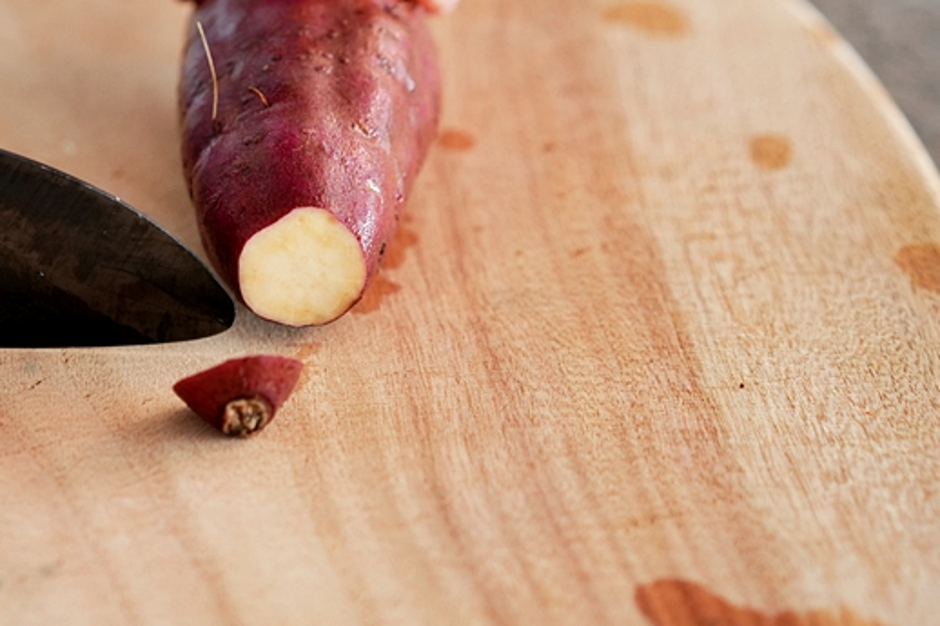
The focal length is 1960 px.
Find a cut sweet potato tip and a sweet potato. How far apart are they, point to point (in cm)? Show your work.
Cut sweet potato tip: at (240, 392), depth ≈ 32.5 cm
Sweet potato: at (303, 127), depth ≈ 34.8 cm
Offset across the image ≈ 4.7 cm
Depth offset = 34.8 - 32.5 = 2.3 cm
Total distance = sqrt(offset across the image^2 + depth offset^2) = sqrt(4.7^2 + 2.3^2) = 5.2 cm
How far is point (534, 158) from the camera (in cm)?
38.7
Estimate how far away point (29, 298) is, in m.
0.339
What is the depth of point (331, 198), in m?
0.340
